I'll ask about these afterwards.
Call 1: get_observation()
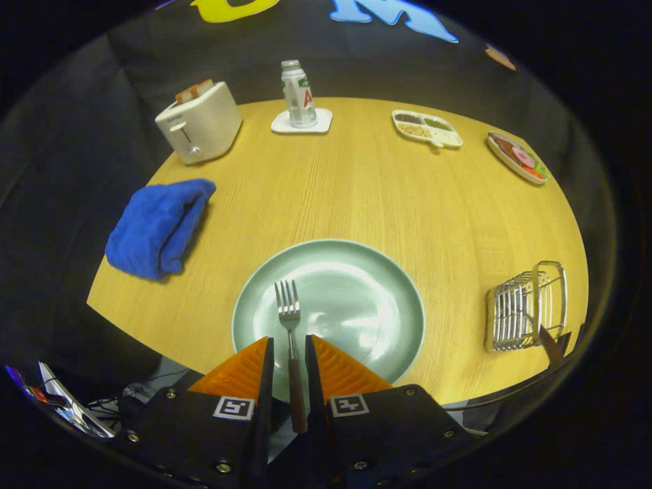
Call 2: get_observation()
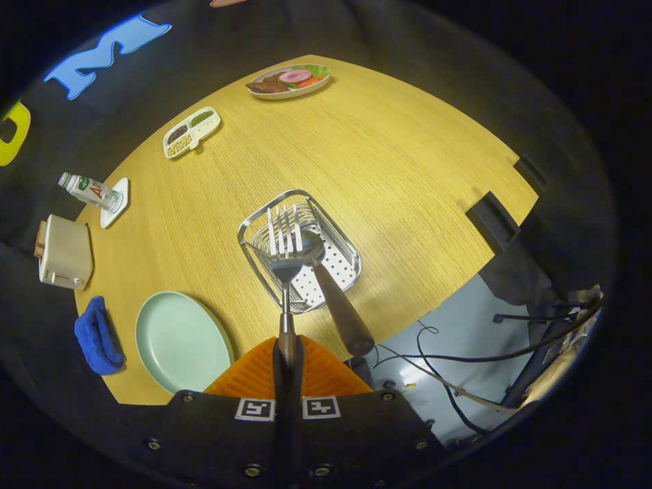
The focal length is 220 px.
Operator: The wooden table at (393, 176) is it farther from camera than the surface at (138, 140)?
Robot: No
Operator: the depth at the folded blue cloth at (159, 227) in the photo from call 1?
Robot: I'd say 8.5 inches.
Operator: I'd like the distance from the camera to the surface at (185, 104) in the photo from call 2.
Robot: 15.8 inches or so.
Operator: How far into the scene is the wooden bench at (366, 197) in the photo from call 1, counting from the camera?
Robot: 12.1 inches from the camera.
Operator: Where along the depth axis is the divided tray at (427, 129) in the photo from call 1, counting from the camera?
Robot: About 14.5 inches from the camera.
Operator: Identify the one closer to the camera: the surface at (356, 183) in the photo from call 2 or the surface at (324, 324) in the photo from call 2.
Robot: The surface at (324, 324) in the photo from call 2 is closer.
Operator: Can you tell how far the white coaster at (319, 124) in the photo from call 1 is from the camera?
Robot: About 15.8 inches.
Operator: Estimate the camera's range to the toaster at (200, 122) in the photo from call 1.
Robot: About 10.4 inches from the camera.
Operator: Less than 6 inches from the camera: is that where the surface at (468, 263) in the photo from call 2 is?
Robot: No
